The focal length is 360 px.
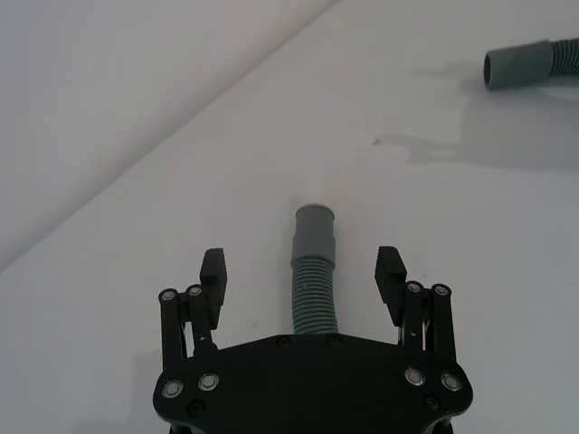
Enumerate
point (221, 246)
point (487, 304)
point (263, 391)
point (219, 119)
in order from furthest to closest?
point (219, 119) > point (221, 246) > point (487, 304) > point (263, 391)

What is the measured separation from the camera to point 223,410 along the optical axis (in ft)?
0.28

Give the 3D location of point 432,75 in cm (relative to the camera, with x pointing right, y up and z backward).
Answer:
(13.5, 13.4, -33.1)

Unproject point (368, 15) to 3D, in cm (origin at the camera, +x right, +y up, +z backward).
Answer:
(9.3, 23.6, -41.1)

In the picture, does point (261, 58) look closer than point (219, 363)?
No

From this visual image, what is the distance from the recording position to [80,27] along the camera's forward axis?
0.28 m

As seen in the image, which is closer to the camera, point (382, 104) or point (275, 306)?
point (275, 306)

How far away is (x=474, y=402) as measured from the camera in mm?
173

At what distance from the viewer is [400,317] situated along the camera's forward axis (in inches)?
5.45

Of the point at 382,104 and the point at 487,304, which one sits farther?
the point at 382,104

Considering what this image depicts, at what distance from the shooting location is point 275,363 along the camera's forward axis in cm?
9.7

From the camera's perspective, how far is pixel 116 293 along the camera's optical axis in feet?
0.87

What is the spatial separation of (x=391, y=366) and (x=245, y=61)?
395 mm

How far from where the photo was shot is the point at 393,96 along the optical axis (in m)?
0.33

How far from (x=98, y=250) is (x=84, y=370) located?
0.323 ft

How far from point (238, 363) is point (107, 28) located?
1.014ft

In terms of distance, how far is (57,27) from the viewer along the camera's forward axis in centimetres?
26.8

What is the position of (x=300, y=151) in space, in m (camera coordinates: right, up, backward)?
(0.011, 0.059, -0.314)

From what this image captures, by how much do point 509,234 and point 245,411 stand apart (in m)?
0.21

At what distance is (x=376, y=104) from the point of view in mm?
327

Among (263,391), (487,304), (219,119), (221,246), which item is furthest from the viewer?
(219,119)

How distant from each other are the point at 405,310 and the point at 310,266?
74 millimetres

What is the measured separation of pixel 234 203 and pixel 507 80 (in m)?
0.24
